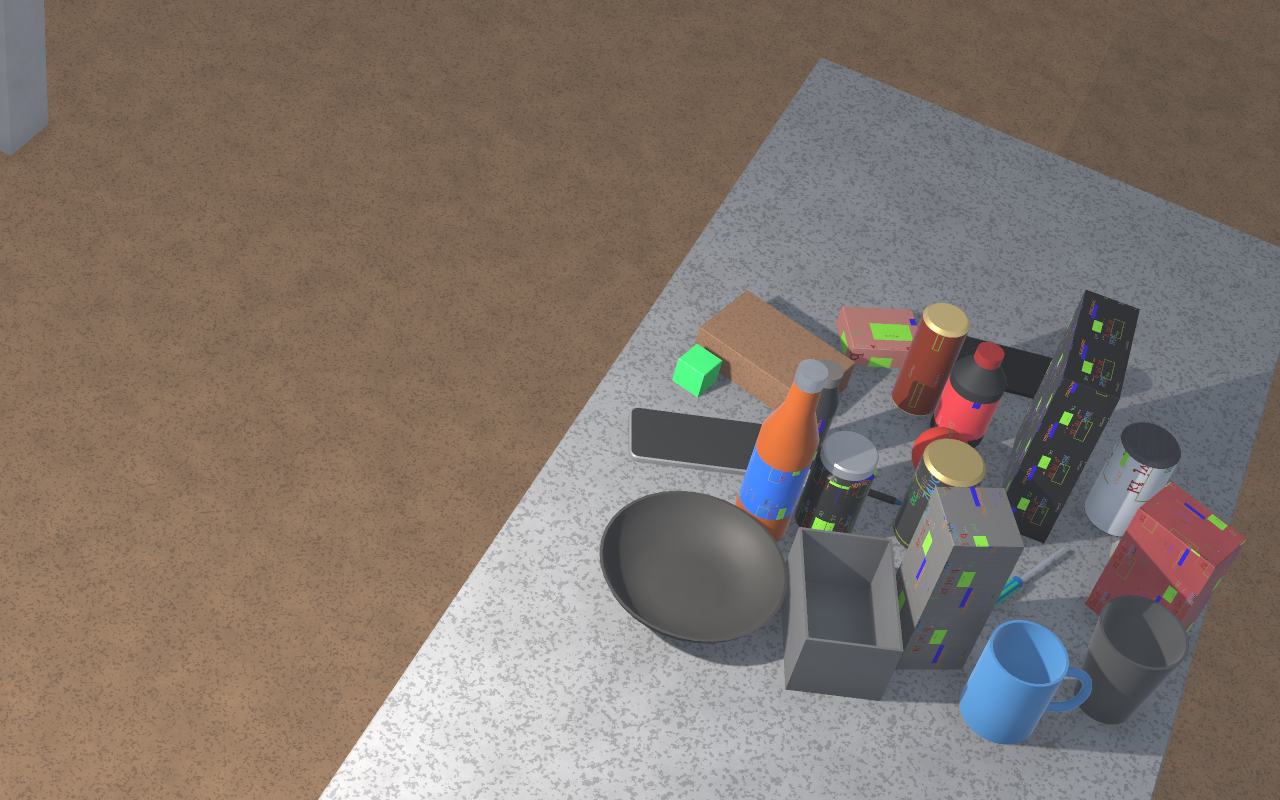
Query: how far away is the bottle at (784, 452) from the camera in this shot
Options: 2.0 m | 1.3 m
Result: 2.0 m
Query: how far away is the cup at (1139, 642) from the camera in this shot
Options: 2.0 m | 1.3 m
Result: 2.0 m
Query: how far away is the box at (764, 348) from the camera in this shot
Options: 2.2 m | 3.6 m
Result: 2.2 m
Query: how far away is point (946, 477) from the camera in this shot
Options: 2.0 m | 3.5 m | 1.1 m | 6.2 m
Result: 2.0 m
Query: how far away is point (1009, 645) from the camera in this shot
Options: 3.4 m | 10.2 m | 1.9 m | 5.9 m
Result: 1.9 m
